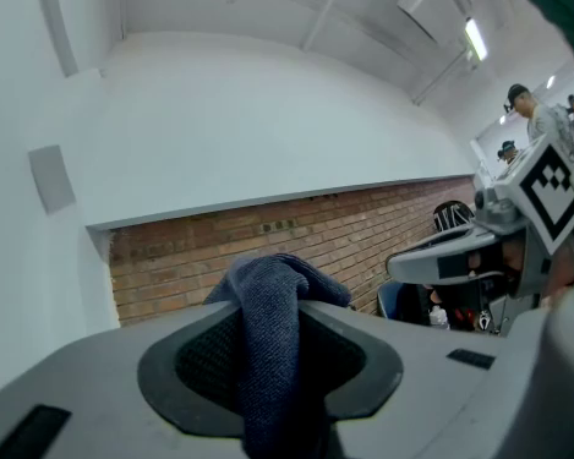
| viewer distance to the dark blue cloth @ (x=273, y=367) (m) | 0.089 |
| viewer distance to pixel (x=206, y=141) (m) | 0.747 |
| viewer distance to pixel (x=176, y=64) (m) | 0.815 |
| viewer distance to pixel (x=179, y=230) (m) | 0.739 |
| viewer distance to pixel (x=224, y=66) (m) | 0.962 |
